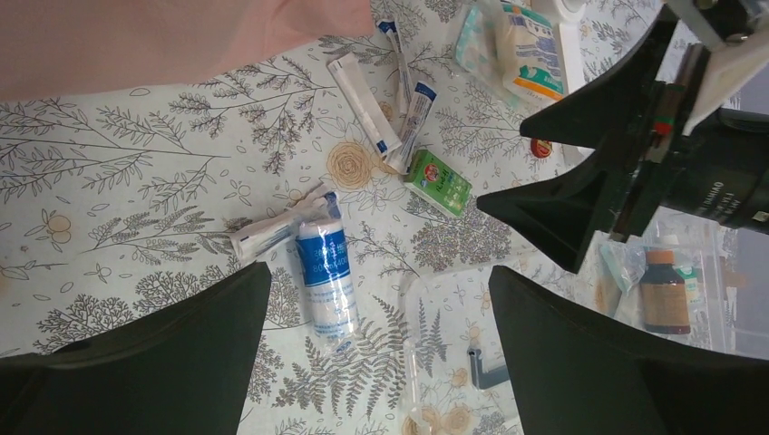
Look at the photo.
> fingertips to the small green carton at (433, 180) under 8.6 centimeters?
nope
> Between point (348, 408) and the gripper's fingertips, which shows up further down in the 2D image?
point (348, 408)
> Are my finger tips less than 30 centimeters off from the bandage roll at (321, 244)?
yep
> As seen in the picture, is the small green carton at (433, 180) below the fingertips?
nope
